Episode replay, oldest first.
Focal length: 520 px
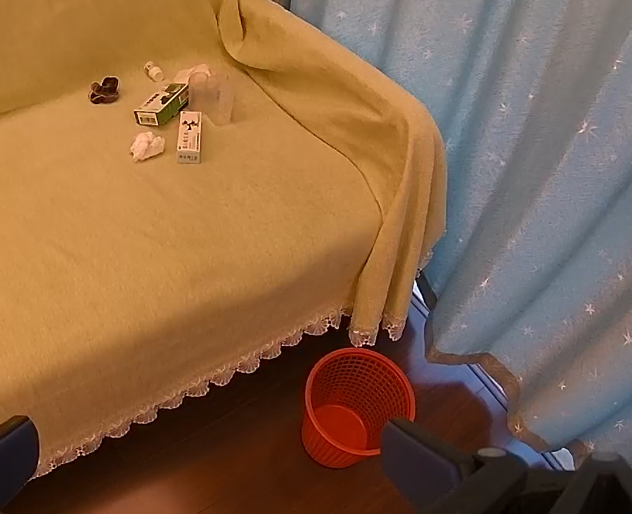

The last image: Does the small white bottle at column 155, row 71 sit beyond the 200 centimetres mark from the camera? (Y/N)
N
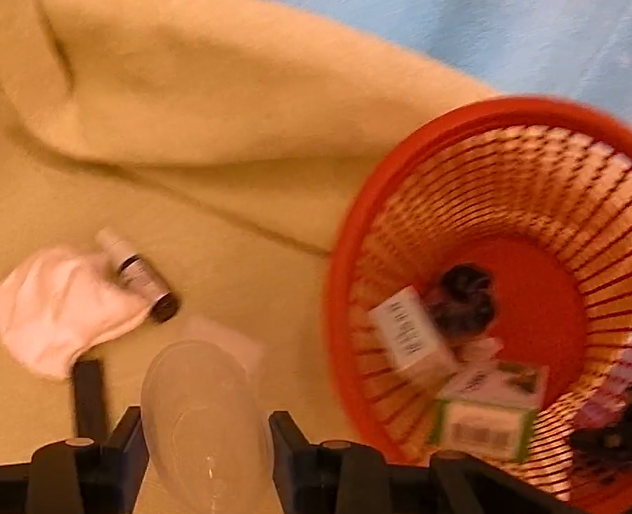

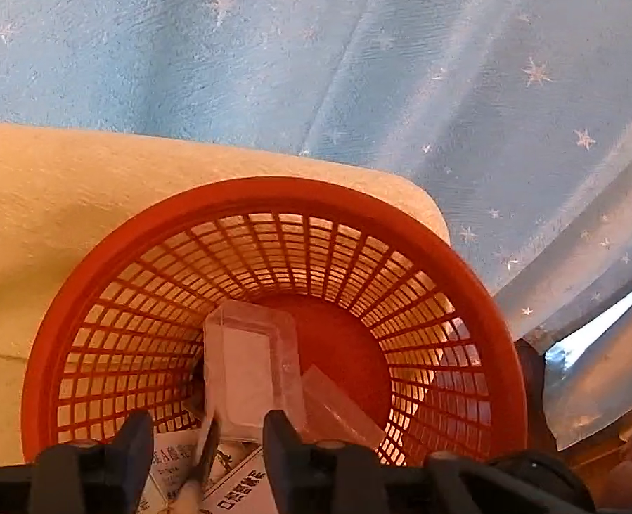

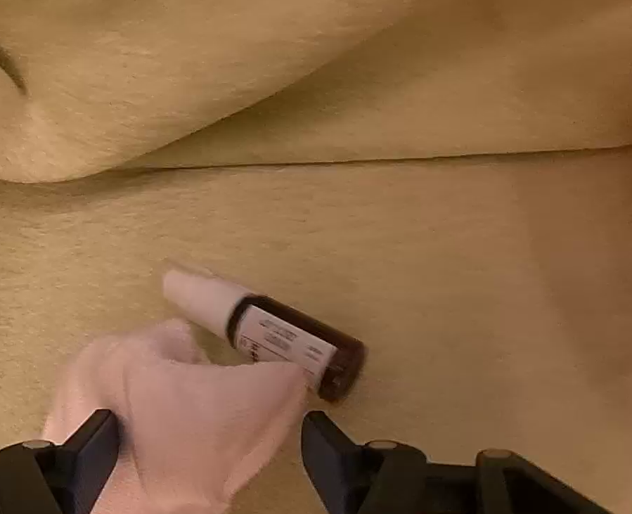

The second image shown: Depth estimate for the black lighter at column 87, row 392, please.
30.5 centimetres
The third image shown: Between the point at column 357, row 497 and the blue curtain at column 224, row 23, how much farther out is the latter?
23.2 centimetres
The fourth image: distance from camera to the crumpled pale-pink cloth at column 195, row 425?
13.0 centimetres
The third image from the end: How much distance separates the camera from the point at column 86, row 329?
30.4 centimetres
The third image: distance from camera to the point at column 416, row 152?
45.6 centimetres
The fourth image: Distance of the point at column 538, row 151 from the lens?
21.8 centimetres
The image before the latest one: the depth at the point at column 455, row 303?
18.7 centimetres
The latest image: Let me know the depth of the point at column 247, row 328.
17.1 centimetres
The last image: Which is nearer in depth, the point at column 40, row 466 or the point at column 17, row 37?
the point at column 40, row 466
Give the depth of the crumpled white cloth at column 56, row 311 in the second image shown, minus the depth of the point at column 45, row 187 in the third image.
6.4 centimetres
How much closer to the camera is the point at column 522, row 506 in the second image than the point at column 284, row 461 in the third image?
2.7 centimetres
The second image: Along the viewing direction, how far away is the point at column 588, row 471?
25.7 centimetres
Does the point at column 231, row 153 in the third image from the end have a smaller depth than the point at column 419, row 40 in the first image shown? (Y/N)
Y
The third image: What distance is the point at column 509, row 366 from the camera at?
17.5 centimetres
